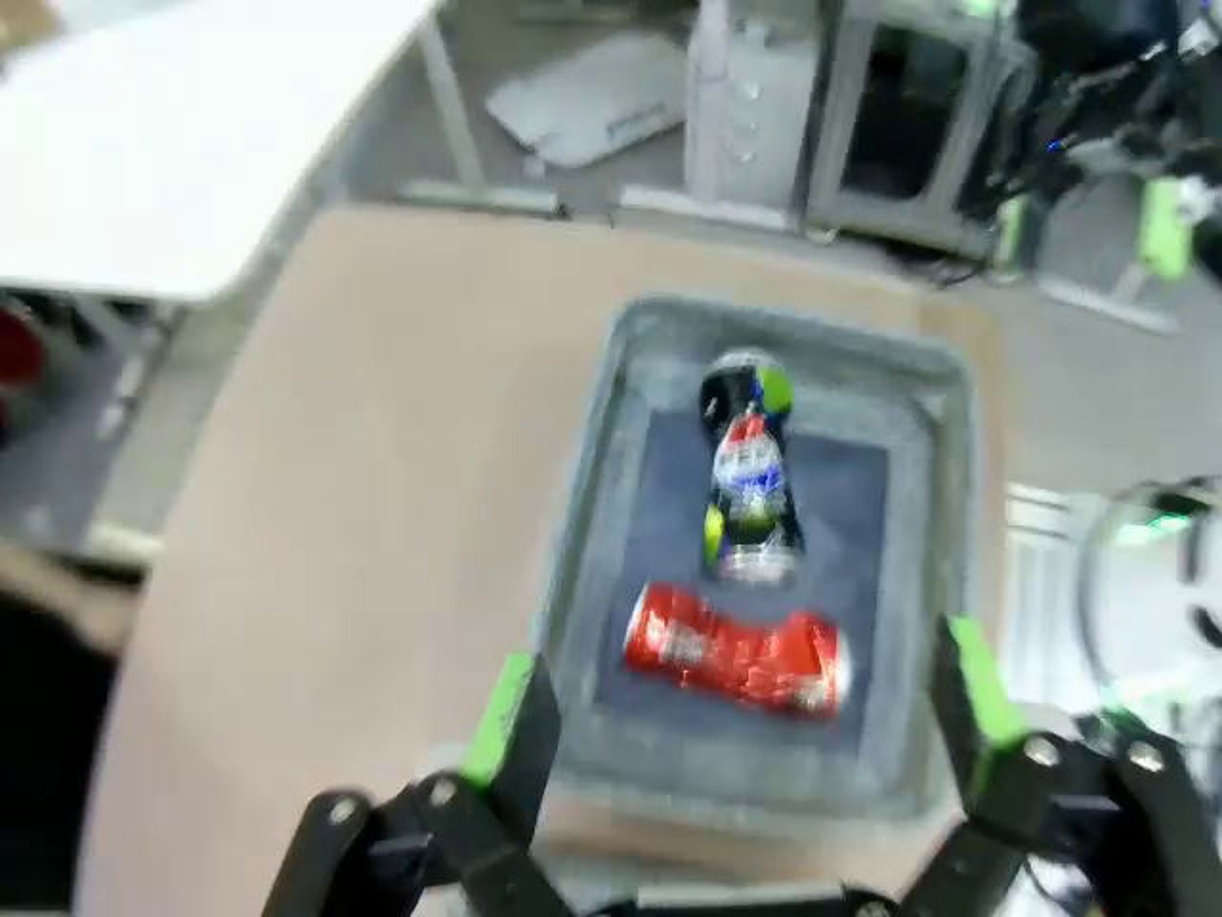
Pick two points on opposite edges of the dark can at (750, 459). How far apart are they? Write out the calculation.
Real size ≈ 14.2 cm
Edges: (746, 350), (755, 583)
Size in pixels = √((755 − 746)² + (583 − 350)²) = 233 px
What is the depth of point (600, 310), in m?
0.502
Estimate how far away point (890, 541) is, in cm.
41.2
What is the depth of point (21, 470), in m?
1.434
